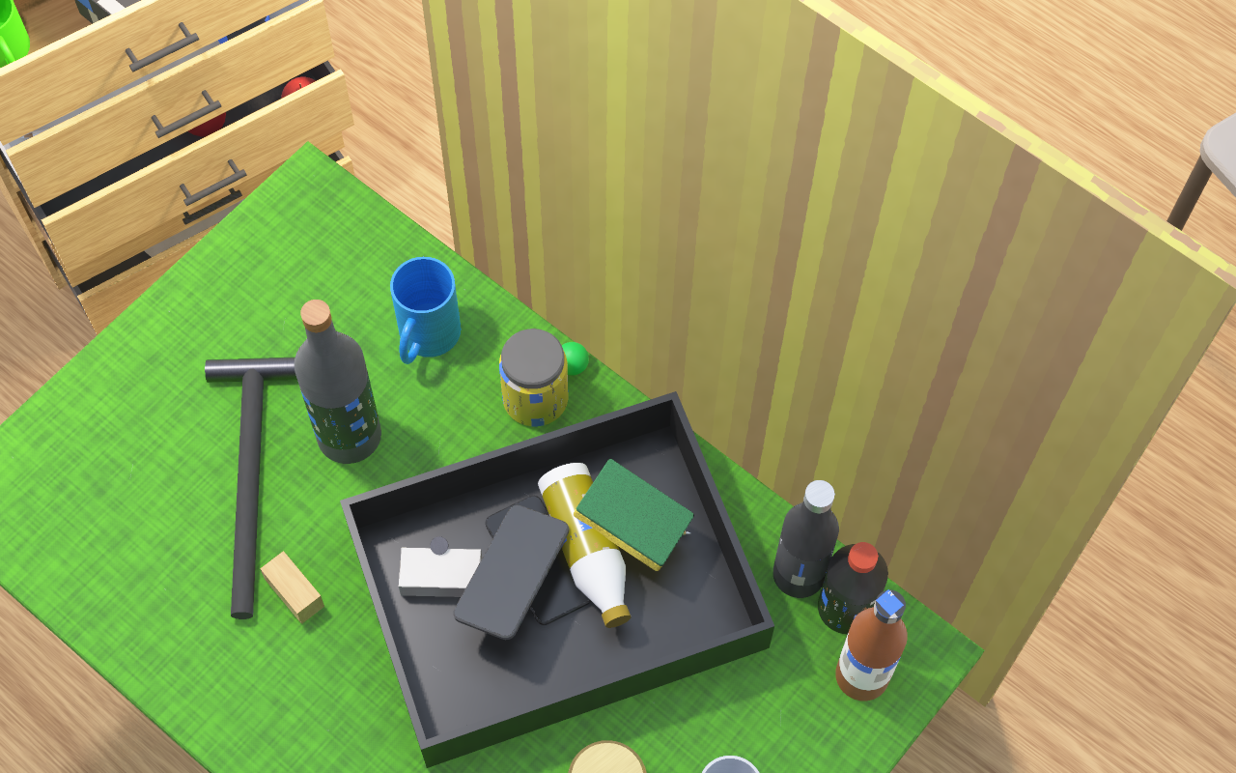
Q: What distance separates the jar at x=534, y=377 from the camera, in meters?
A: 2.18 metres.
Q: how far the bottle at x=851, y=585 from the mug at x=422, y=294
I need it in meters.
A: 0.64 metres.
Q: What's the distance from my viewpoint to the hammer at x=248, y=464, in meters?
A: 2.22 metres.
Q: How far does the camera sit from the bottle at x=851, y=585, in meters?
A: 2.06 metres.
